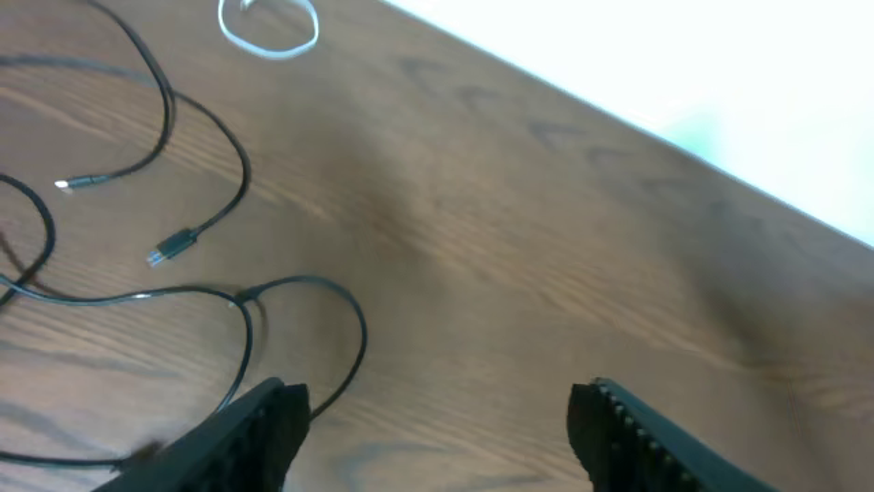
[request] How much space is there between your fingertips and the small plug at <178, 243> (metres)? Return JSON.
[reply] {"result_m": 0.386}
